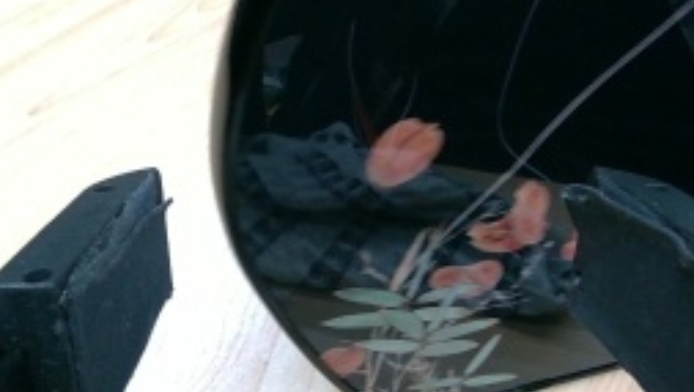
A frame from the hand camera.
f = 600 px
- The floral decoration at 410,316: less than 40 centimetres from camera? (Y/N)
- Y
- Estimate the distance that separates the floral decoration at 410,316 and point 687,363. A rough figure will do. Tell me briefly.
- About 8 centimetres, straight-line.
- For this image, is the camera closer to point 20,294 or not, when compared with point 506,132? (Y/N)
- Y
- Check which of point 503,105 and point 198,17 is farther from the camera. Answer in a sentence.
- Point 198,17 is farther.
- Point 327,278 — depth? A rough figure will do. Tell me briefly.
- Estimated at 14 centimetres.
